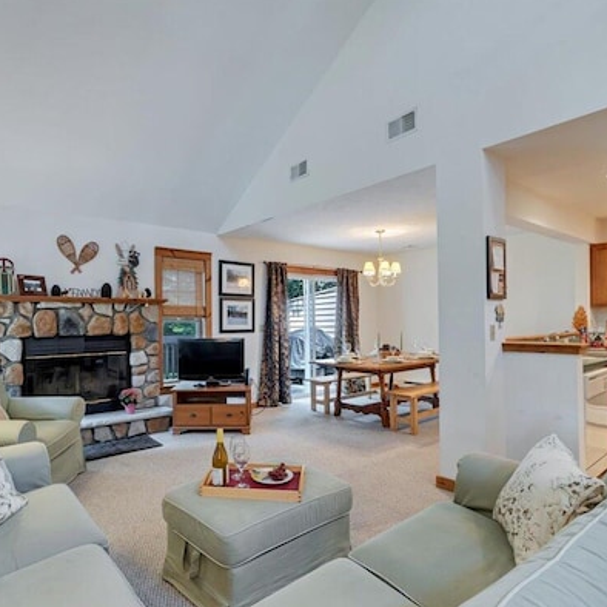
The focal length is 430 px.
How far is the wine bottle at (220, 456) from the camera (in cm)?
221.9
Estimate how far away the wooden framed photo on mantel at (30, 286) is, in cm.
452.0
